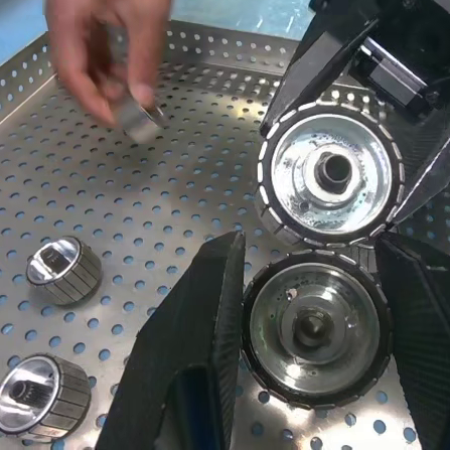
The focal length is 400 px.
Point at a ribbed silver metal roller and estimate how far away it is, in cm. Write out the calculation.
Location: (42, 399)
Endpoints: (1, 382), (82, 417)
Apparent size = √((82 − 1)² + (417 − 382)²) = 88 px
Real size ≈ 4.0 cm
Depth = focal length × real size ÷ apparent size = 400 × 4.0 ÷ 88 = 18.2 cm
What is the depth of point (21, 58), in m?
0.34
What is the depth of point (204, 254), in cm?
9.5
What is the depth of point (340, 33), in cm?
13.3
